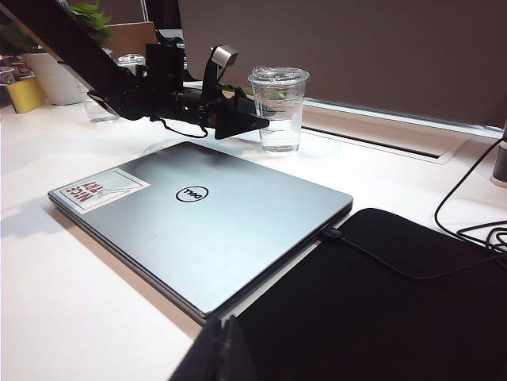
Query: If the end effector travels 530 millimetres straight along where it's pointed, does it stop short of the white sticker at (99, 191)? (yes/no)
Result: No.
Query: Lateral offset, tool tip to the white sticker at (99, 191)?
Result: Left: 7.9 inches.
